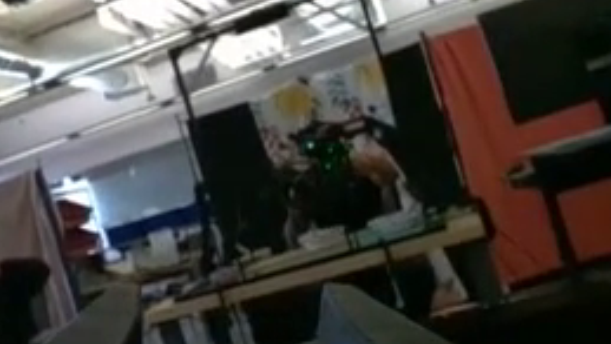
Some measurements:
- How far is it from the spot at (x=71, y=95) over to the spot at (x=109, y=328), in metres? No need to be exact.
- about 5.24 m
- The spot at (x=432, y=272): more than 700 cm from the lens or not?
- no
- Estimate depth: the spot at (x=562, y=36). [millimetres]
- about 2900 mm
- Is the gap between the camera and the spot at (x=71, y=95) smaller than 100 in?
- no
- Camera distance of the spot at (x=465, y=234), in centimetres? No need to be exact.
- about 261 cm
